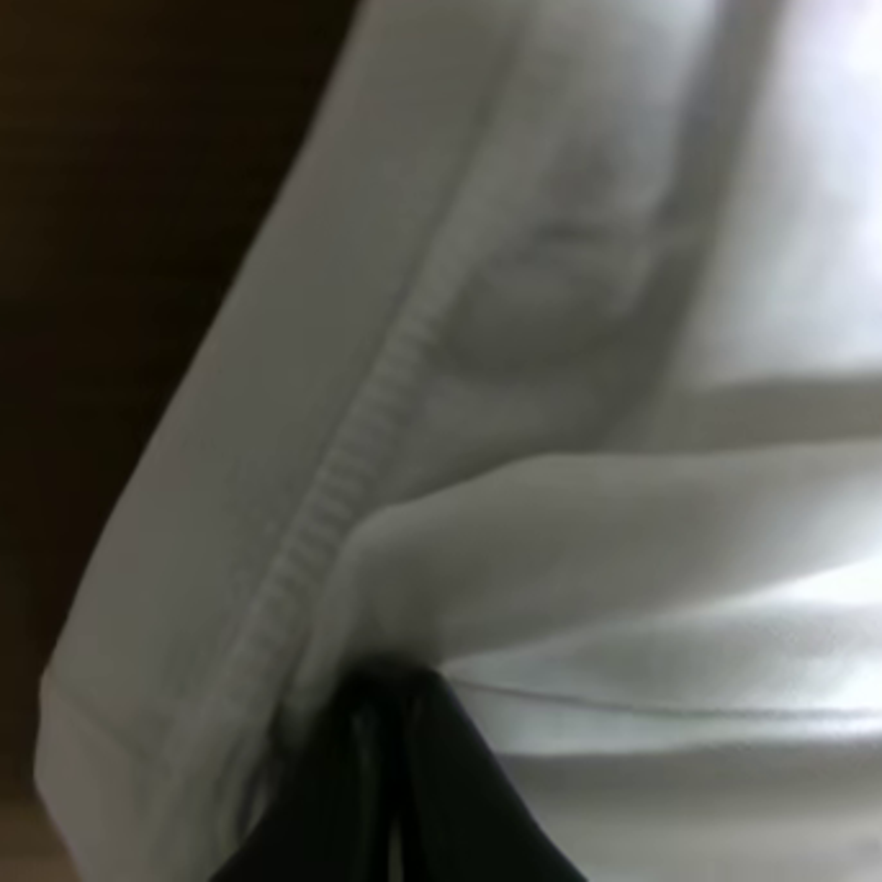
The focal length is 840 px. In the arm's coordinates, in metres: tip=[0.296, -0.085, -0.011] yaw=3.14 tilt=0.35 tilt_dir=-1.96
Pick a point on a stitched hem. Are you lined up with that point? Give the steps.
Stitched hem: pixel (338, 507)
Going straight down, the gripper lands at: (380, 703)
Error right in the picture ≈ -0.005 m
Error up in the picture ≈ 0.025 m
Picture right, in the arm's axes = (cos(yaw), sin(yaw)) = (cos(3.14), sin(3.14)) = (-1.000, 0.002)
Picture up, in the arm's axes = (-sin(yaw), cos(yaw)) = (-0.002, -1.000)
Move = error right × picture right + error up × picture up = -0.005 × (-1.000, 0.002) + 0.025 × (-0.002, -1.000) = (0.005, -0.025) m
New position = tip + move = (0.296, -0.085) + (0.005, -0.025) = (0.301, -0.110) m
Distance to move = √(0.005² + (-0.025)²) = 0.025 m
Lined up (within 0.02 m)? 0.025 ≥ 0.02, so no
